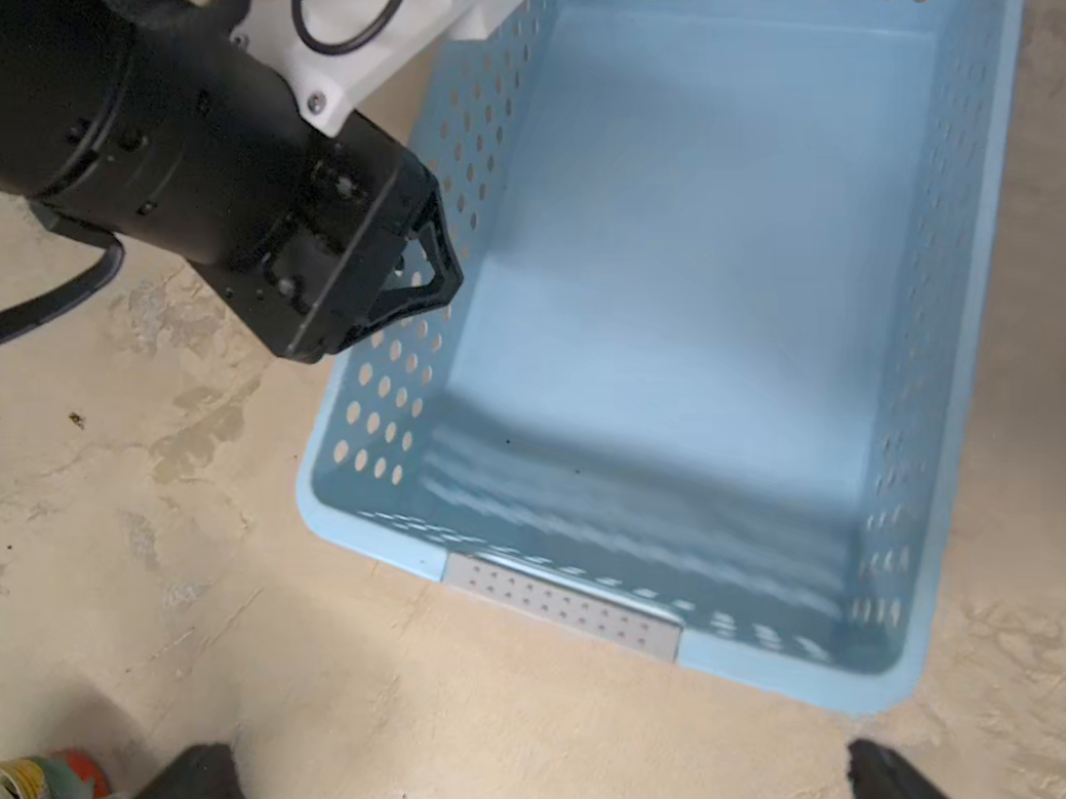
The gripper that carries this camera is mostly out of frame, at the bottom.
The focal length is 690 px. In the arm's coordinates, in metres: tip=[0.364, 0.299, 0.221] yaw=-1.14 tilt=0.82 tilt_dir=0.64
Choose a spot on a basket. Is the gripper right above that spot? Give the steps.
Basket: pixel (654, 445)
Going straight down, the gripper lands at: (646, 705)
Gap right in the picture ≈ 0.008 m
Gap up in the picture ≈ 0.102 m
Picture right, in the arm's axes = (cos(yaw), sin(yaw)) = (cos(-1.14), sin(-1.14)) = (0.418, -0.909)
Picture up, in the arm's axes = (-sin(yaw), cos(yaw)) = (0.909, 0.418)
Move = gap right × picture right + gap up × picture up = 0.008 × (0.418, -0.909) + 0.102 × (0.909, 0.418) = (0.096, 0.035) m
Target = tip + move = (0.364, 0.299) + (0.096, 0.035) = (0.460, 0.334) m
Distance to move = √(0.096² + 0.035²) = 0.102 m
Lined up (within 0.02 m)? 0.102 ≥ 0.02, so no
